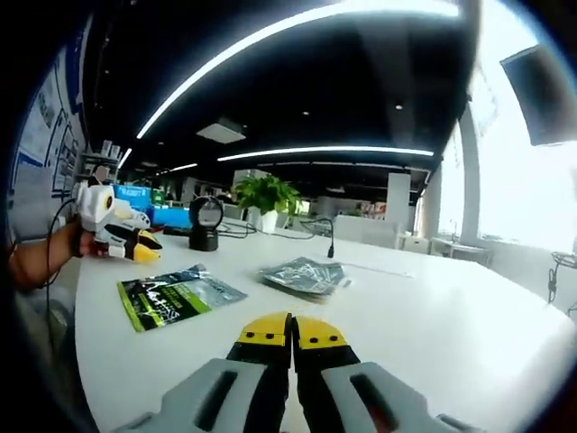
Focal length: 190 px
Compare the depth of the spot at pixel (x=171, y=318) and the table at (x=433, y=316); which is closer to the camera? the spot at pixel (x=171, y=318)
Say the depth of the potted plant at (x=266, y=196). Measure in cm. ~96.2 centimeters
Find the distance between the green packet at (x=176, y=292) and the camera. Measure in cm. ~19.0 centimeters
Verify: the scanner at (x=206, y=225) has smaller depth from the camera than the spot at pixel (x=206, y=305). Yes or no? no
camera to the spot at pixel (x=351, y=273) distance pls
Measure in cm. ~42.7 centimeters
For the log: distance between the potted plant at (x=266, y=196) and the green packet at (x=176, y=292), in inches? ~31.6 inches
